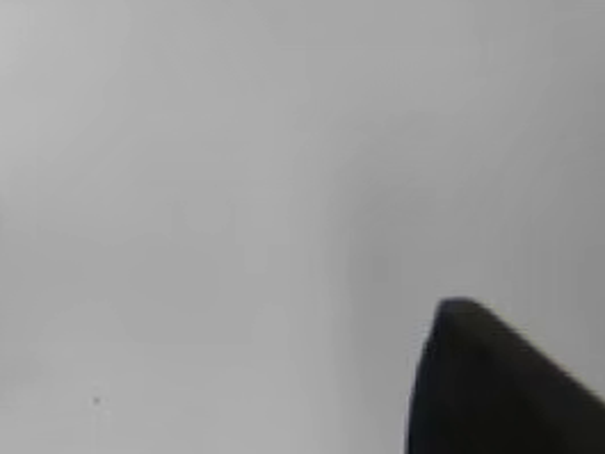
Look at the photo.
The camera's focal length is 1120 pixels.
Input: Estimate the distance that separates the spot at pixel 375,443 and the spot at pixel 81,128. Answer in inches. Roughly is fine. Digits only.
Output: 6
Input: If I'm looking through this camera, how far away is the spot at pixel 587,58 (inches)? Roughly is fine. Digits only.
Output: 15
Input: distance from camera to the spot at pixel 67,169 (inches)? Roughly is fine. Digits only.
Output: 15
Input: Tell me how far into the scene the spot at pixel 375,443 sits, measured from the camera. Answer in inches. Roughly is fine. Digits only.
Output: 15
Input: How far is the spot at pixel 341,272 from me, looking through this camera (inches)? Roughly is fine. Digits only.
Output: 15
Input: Does the gap between the lens and the spot at pixel 81,128 exceed 40 inches? (yes/no)
Output: No.
